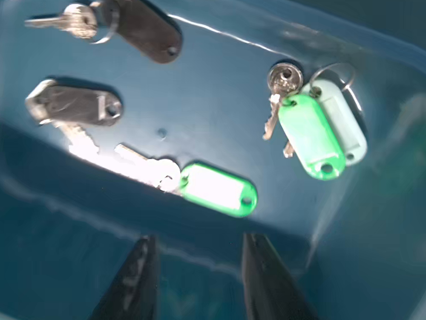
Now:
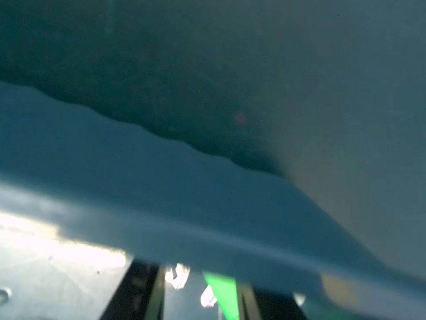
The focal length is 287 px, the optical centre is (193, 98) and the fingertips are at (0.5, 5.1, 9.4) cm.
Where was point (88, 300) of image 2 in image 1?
[211, 144]
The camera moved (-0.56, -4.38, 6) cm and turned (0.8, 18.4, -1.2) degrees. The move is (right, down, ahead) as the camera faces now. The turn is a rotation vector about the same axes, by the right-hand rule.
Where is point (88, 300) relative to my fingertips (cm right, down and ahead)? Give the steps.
Same point in image 1: (211, 144)
Lens distortion: small
With the camera's turn undone = (211, 144) rotated by (-0.8, -18.4, 1.2) degrees = (116, 149)
Shift in y = 149 − 300 = -151 px
Pixels from centre = 149 − 98 = 51 px
Depth = (focal length × move down − pixels from centre × move ahead) ÷ shift = (287 × (-4.38) − 51 × 6) ÷ (-151) = (-1257.06 − 306) ÷ (-151) = -1563.06 ÷ (-151) = 10.4 cm
Right of the camera ≈ -3.8 cm
Down from the camera ≈ 6.8 cm
From the fingertips = (right, down, depth) − fingertips = (-3.8, 6.8, 10.4) − (0.5, 5.1, 9.4) = (-4.3, 1.7, 1.0) cm
Would closing now pinch that exact spot? no
